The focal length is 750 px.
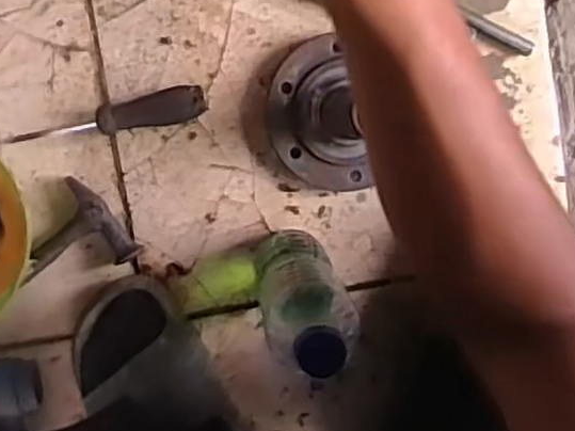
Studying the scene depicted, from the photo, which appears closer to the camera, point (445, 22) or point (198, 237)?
point (445, 22)

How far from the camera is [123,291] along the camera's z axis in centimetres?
63.0

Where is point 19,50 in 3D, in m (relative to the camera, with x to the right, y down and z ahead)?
(-0.231, -0.142, 0.621)

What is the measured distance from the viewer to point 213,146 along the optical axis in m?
0.650

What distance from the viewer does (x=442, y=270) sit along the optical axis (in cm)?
38.3

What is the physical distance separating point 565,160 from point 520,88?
80 mm

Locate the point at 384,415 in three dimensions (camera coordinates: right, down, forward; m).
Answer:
(0.085, 0.178, 0.688)

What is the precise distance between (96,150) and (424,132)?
384mm

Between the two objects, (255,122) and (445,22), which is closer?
(445,22)

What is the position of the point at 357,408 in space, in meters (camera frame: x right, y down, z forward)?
(0.062, 0.173, 0.692)

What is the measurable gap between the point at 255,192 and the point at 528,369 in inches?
13.39

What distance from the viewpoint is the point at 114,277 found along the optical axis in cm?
65.4

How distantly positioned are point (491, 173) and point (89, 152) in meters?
0.397

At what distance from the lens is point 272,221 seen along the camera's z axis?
66.3 centimetres

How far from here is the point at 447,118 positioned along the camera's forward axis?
0.328m

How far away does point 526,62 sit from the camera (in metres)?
0.670

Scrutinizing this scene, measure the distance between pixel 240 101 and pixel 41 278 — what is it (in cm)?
23.7

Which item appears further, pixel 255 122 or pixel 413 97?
pixel 255 122

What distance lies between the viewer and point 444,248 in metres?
0.372

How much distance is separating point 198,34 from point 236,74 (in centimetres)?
4.7

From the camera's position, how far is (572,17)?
2.205 feet
